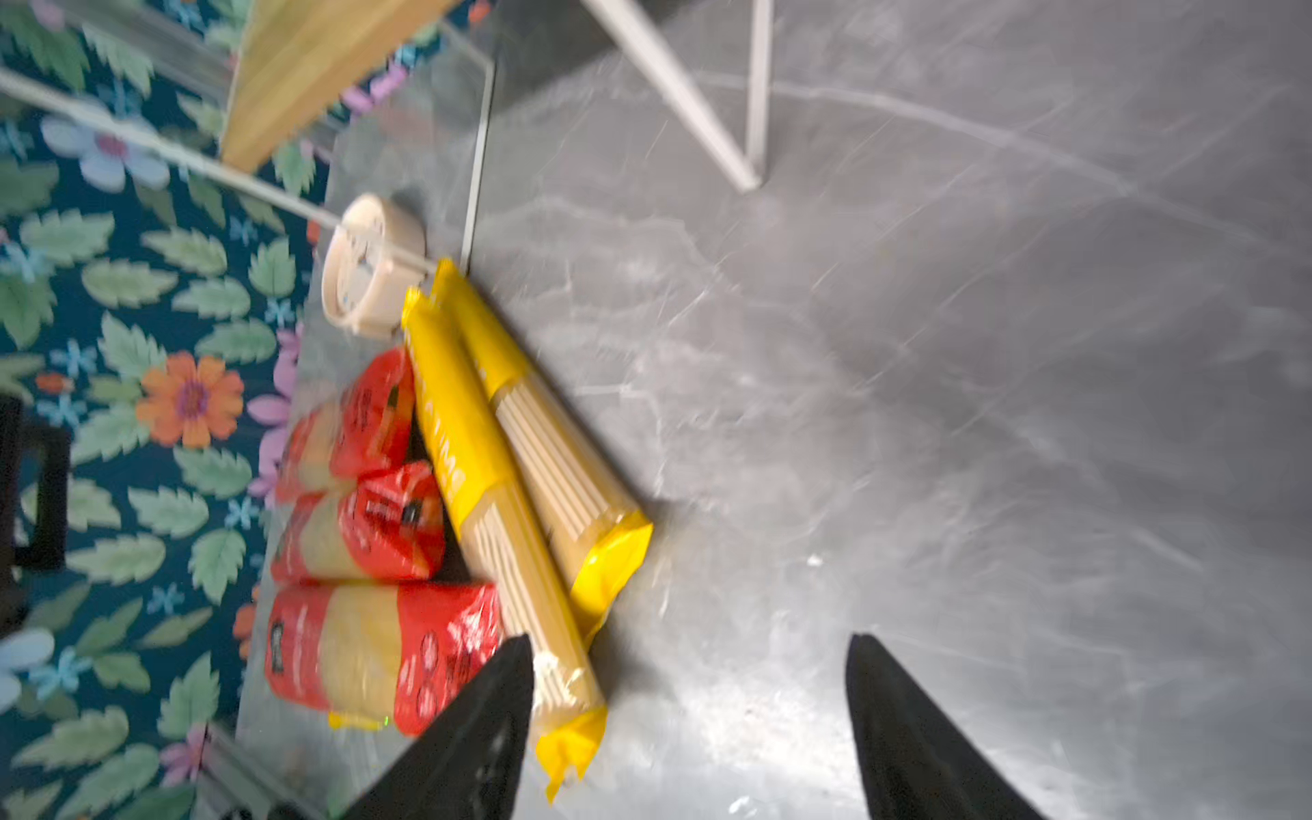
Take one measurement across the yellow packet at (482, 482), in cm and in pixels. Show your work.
True span: about 30.7 cm
Endpoints: (414, 289), (585, 773)
Apparent span = sqrt((585 - 414)^2 + (773 - 289)^2) = 513 px
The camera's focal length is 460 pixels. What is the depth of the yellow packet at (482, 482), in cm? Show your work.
Distance = focal length * true span / apparent span = 460 * 30.7 / 513 = 27.5 cm
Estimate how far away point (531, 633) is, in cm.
25.2
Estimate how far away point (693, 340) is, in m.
0.27
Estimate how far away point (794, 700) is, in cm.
21.0
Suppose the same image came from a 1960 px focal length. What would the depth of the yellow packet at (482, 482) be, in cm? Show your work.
Distance = focal length * true span / apparent span = 1960 * 30.7 / 513 = 117.3 cm
